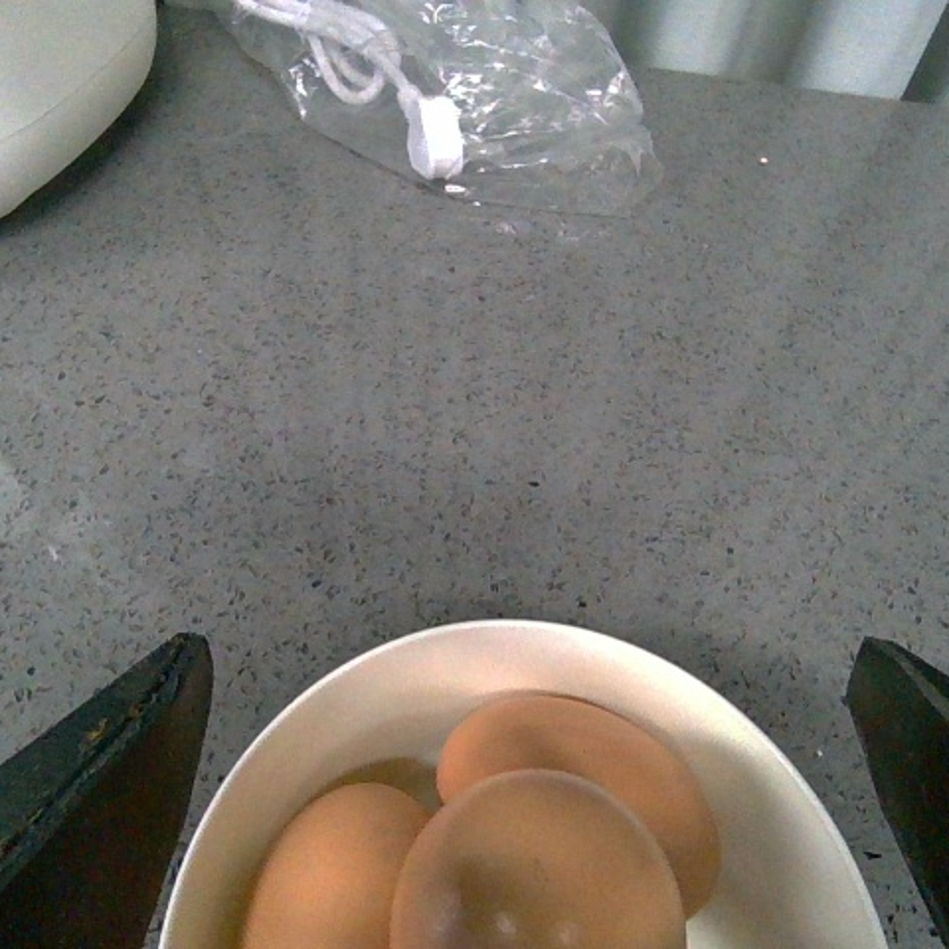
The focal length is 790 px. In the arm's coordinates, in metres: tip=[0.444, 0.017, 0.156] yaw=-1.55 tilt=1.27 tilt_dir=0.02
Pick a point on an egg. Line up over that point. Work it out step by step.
Egg: at (574, 736)
Spot straight below the gripper: (479, 884)
Offset right in the picture ≈ 0.016 m
Offset up in the picture ≈ 0.015 m
Picture right, in the arm's axes = (cos(yaw), sin(yaw)) = (cos(-1.55), sin(-1.55)) = (0.021, -1.000)
Picture up, in the arm's axes = (-sin(yaw), cos(yaw)) = (1.000, 0.021)
Move = offset right × picture right + offset up × picture up = 0.016 × (0.021, -1.000) + 0.015 × (1.000, 0.021) = (0.015, -0.016) m
Target = tip + move = (0.444, 0.017) + (0.015, -0.016) = (0.459, 0.001) m
Length of the move = √(0.015² + (-0.016)²) = 0.022 m
Lined up already (within 0.02 m)? 0.022 ≥ 0.02, so no
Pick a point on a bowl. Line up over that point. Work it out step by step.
Bowl: at (789, 890)
Spot straight below the gripper: (479, 884)
Offset right in the picture ≈ 0.054 m
Offset up in the picture ≈ -0.010 m
Picture right, in the arm's axes = (cos(yaw), sin(yaw)) = (cos(-1.55), sin(-1.55)) = (0.021, -1.000)
Picture up, in the arm's axes = (-sin(yaw), cos(yaw)) = (1.000, 0.021)
Move = offset right × picture right + offset up × picture up = 0.054 × (0.021, -1.000) + (-0.010) × (1.000, 0.021) = (-0.009, -0.054) m
Target = tip + move = (0.444, 0.017) + (-0.009, -0.054) = (0.435, -0.037) m
Length of the move = √((-0.009)² + (-0.054)²) = 0.055 m
Lined up already (within 0.02 m)? 0.055 ≥ 0.02, so no
